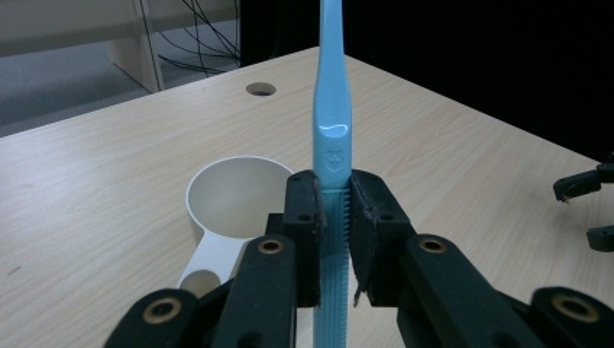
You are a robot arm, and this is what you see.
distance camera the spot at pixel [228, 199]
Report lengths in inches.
9.4 inches
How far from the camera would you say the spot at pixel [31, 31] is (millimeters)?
1148 millimeters
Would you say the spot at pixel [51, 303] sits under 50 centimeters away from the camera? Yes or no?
yes
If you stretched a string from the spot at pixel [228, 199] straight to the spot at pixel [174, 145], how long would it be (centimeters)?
18.5 centimeters
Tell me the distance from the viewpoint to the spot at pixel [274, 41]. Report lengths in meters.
1.440 meters
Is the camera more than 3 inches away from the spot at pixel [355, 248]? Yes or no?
yes
